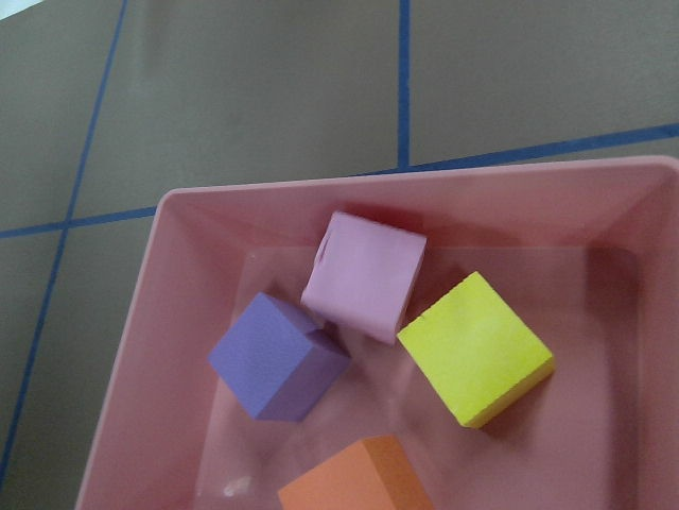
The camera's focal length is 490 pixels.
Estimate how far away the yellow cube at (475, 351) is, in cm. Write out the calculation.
Real size: about 6.0 cm
Endpoints: (432, 385), (518, 318)
Size in the image = sqrt((518 - 432)^2 + (385 - 318)^2) = 109 px
Depth = focal length * real size / size in the image = 490 * 6.0 / 109 = 27.0 cm
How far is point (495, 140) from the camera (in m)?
0.378
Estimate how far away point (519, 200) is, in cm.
27.6
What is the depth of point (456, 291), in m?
0.289
